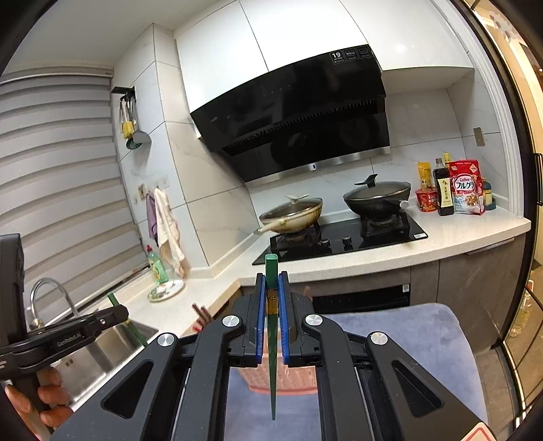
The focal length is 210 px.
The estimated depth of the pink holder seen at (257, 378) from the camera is 0.332 m.
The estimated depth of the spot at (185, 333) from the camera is 0.544 m.
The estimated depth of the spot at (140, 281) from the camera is 0.979 m.
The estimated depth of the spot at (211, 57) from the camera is 0.778 m.
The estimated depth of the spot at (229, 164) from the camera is 1.215 m.
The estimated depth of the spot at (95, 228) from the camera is 0.795 m.
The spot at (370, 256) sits 0.679 m from the camera.
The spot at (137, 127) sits 0.803 m from the camera.
